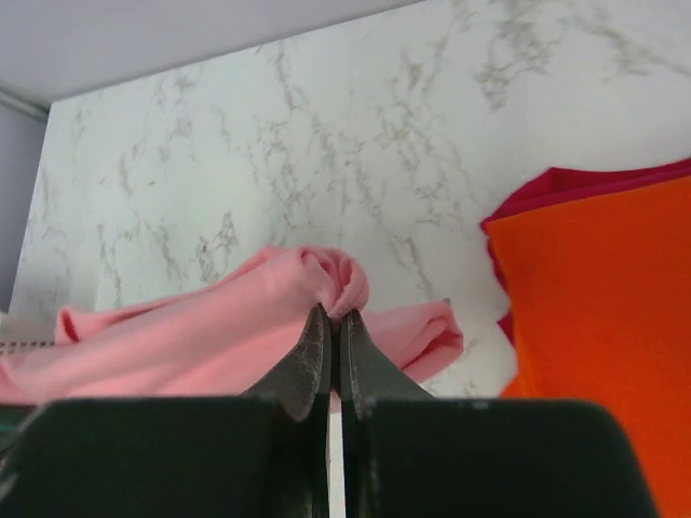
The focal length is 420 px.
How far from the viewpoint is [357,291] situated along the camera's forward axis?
13.8 centimetres

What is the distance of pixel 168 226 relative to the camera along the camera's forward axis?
54.5 cm

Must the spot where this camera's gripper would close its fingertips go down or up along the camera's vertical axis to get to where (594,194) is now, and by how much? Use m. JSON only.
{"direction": "up", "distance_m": 0.069}

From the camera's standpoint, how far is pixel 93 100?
673 millimetres

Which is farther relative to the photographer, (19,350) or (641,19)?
(19,350)

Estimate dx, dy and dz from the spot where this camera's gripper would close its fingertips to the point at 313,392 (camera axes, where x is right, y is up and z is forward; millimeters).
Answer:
(-4, -4, -70)

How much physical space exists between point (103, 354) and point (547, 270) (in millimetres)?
277

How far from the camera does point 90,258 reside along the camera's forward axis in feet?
1.981

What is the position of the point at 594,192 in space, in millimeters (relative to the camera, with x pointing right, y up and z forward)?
(188, 51, 314)

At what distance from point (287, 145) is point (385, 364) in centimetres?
42.6

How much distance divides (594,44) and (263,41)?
1.224 feet

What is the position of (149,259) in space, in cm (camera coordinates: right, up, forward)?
(-25.4, 0.1, 55.0)

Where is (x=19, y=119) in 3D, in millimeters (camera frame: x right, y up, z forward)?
(-565, 246, 730)

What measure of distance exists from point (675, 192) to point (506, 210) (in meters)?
0.108

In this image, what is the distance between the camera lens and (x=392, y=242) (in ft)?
1.339

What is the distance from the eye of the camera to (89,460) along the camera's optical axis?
0.031 meters

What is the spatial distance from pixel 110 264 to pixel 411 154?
0.439 m

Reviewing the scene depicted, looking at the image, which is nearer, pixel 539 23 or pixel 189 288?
pixel 539 23

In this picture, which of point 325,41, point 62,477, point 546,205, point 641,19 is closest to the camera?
point 62,477

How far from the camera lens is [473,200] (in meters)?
0.381

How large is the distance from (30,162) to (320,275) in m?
0.838

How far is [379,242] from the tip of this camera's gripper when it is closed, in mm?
270

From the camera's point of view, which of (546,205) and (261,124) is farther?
(261,124)

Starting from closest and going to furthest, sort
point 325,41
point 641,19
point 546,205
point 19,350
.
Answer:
1. point 546,205
2. point 641,19
3. point 325,41
4. point 19,350

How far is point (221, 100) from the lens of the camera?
54.5cm

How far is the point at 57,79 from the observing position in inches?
26.04

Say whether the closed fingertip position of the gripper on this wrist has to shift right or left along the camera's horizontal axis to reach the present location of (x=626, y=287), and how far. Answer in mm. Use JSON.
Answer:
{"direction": "right", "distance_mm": 186}
